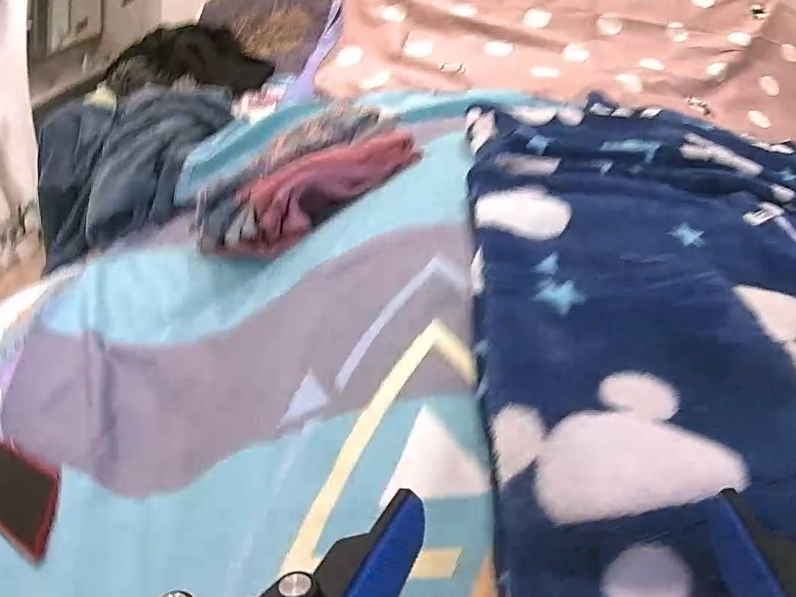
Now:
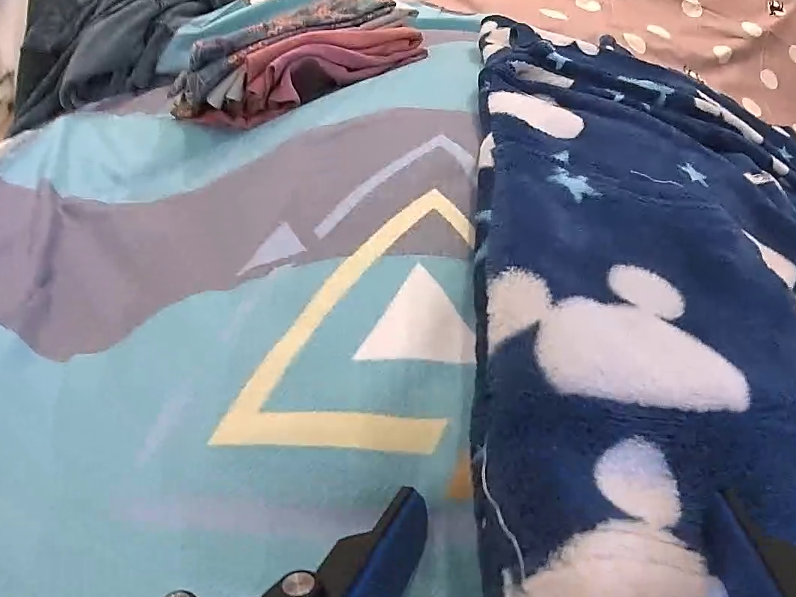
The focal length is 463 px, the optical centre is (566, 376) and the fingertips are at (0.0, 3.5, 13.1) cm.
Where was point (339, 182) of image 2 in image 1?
[351, 324]
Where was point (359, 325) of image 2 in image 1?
[381, 474]
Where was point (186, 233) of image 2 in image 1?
[227, 377]
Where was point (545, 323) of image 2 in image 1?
[542, 459]
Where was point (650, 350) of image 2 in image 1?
[645, 457]
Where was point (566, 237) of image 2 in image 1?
[557, 357]
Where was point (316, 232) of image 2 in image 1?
[337, 380]
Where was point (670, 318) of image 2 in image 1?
[664, 418]
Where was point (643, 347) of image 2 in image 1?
[638, 456]
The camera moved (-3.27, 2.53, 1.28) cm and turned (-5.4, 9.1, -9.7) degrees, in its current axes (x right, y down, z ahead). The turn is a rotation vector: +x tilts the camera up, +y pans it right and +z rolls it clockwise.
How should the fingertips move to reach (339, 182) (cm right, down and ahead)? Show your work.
Match in image 1: (351, 324)
Lens distortion: too large to triangulate
Depth ~ 19.8 cm
Right of the camera ~ -11.4 cm
Down from the camera ~ -9.7 cm
Offset = (right, down, depth) - fingertips = (-11.4, -9.7, 19.8) - (0.0, 3.5, 13.1) = (-11.4, -13.2, 6.7) cm
Would the fingertips close on that exact spot? no
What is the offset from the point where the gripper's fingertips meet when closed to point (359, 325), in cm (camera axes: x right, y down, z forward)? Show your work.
Match in image 1: (381, 474)
Lens distortion: large, but it mostly cancels out here
With the camera's turn undone = (381, 474) rotated by (5.4, -9.1, 9.7) degrees = (281, 394)
Shift in x = 281 - 359 = -78 px
Pixels from centre = 281 - 566 = -285 px
Depth = (focal length * move right - pixels from centre * move ahead) / shift = (463 * (-3.27) - (-285) * 1.28) / (-78) = (-1514.01 - (-364.8)) / (-78) = -1149.21 / (-78) = 14.7 cm
Right of the camera ~ -7.1 cm
Down from the camera ~ -1.7 cm
Offset = (right, down, depth) - fingertips = (-7.1, -1.7, 14.7) - (0.0, 3.5, 13.1) = (-7.1, -5.2, 1.6) cm
Would the fingertips close on that exact spot? no
